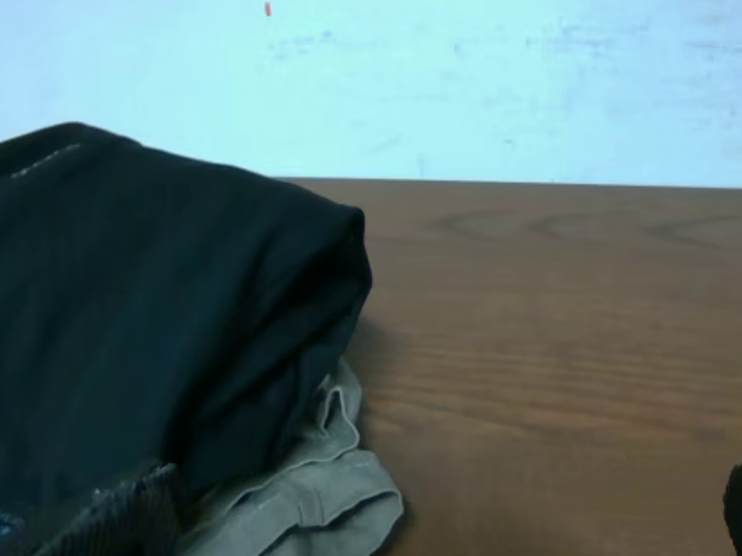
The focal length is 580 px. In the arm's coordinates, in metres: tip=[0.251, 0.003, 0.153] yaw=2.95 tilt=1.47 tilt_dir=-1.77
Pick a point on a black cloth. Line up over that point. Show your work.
Black cloth: pixel (126, 283)
Where the gripper would land: below the image
Error right in the image ≈ -0.119 m
Error up in the image ≈ 0.115 m
Image right, in the arm's axes = (cos(yaw), sin(yaw)) = (cos(2.95), sin(2.95)) = (-0.982, 0.190)
Image up, in the arm's axes = (-sin(yaw), cos(yaw)) = (-0.190, -0.982)
Move = error right × image right + error up × image up = -0.119 × (-0.982, 0.190) + 0.115 × (-0.190, -0.982) = (0.095, -0.136) m
Target = tip + move = (0.251, 0.003) + (0.095, -0.136) = (0.346, -0.133) m
Distance to move = √(0.095² + (-0.136)²) = 0.166 m
Lined up before moving (within 0.02 m)? 0.166 ≥ 0.02, so no
